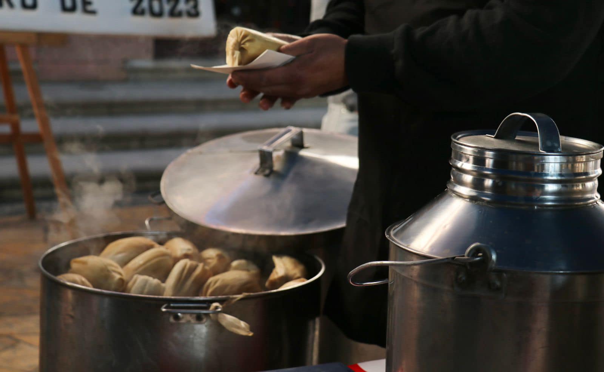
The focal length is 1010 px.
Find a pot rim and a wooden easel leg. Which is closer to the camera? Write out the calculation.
Pot rim: pixel (161, 297), depth ≈ 154.2 cm
Wooden easel leg: pixel (45, 128), depth ≈ 381.7 cm
Compare the depths: 154.2 < 381.7
Answer: pot rim
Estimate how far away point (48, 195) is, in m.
4.971
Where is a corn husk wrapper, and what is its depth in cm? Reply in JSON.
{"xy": [249, 45], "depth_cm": 159.3}
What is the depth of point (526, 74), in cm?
150.5
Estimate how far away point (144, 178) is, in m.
5.225
